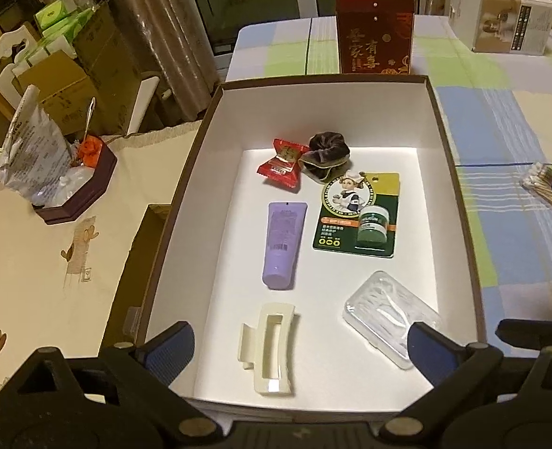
far object the dark scrunchie at [326, 152] vs the crumpled bag at [68, 185] = the crumpled bag
est. distance the red printed box at [375, 36] to the red candy at [281, 161] = 223 mm
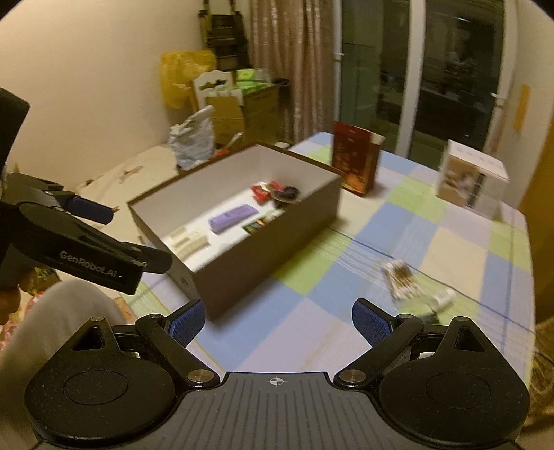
far object the spot at [126, 189] vs the swab packet at [398, 279] = the spot at [126, 189]
est. distance the spot at [142, 106] to the swab packet at [398, 279] = 1776 mm
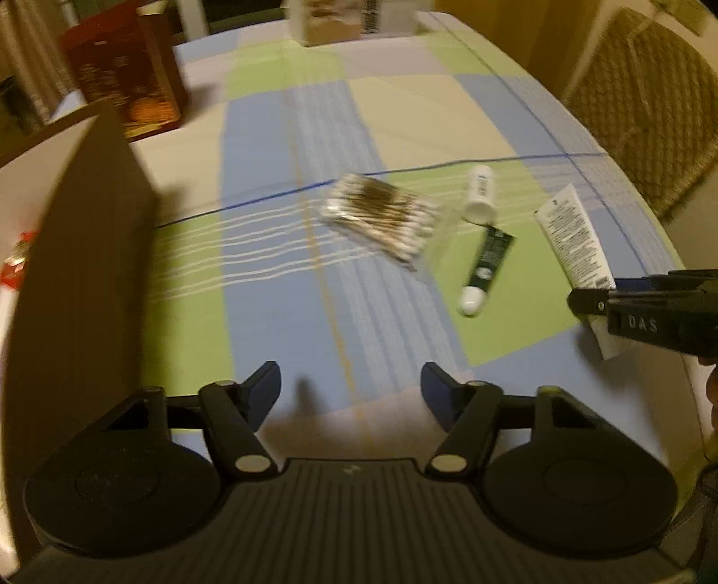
far object the spot at [422, 314] vs the box at [85, 252] = the spot at [422, 314]
est. distance the spot at [386, 266] to the box at [85, 252] = 198 mm
